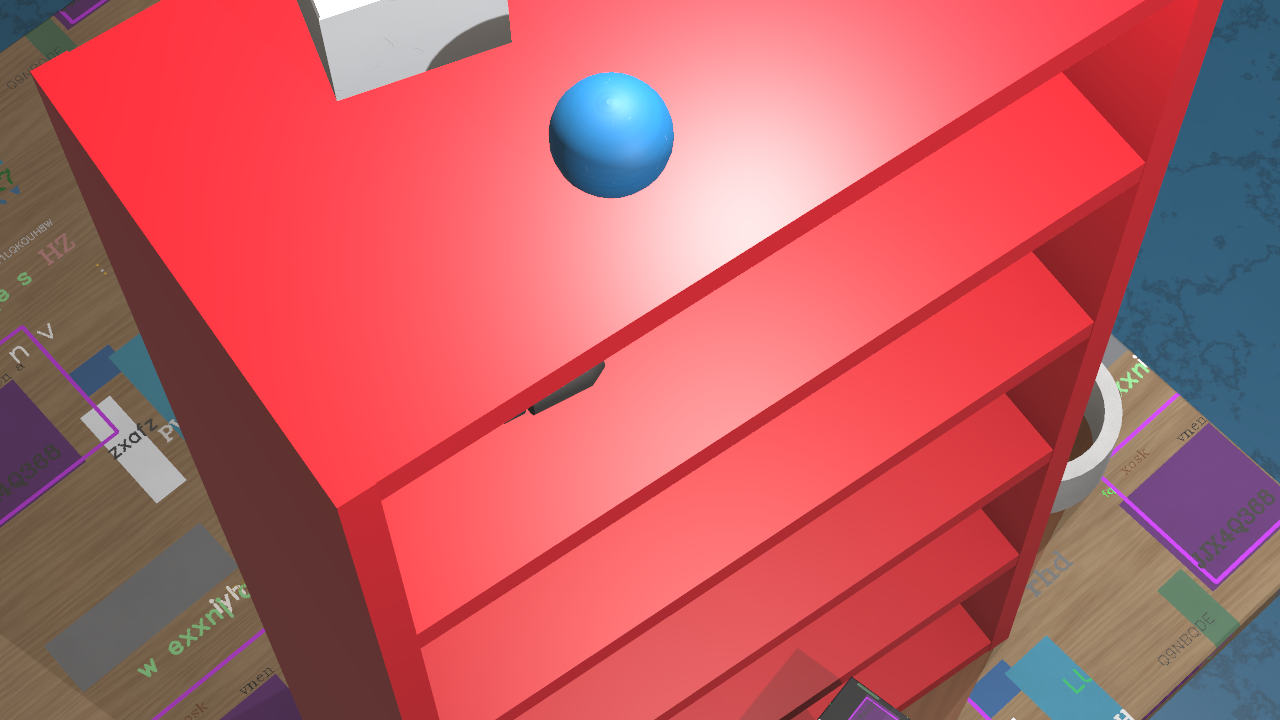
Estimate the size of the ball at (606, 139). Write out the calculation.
True span ≈ 3.9 cm
Edges: (566, 179), (655, 91)
Span in pixels = √((655 − 566)² + (179 − 91)²) = 125 px
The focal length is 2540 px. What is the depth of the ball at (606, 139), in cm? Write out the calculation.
Depth = focal length × true span / span in pixels = 2540 × 3.9 / 125 = 79.2 cm
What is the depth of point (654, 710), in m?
1.162
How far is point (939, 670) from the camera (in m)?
1.451
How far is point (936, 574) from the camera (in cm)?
133.4
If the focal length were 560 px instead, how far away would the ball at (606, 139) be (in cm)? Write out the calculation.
Depth = focal length × true span / span in pixels = 560 × 3.9 / 125 = 17.5 cm
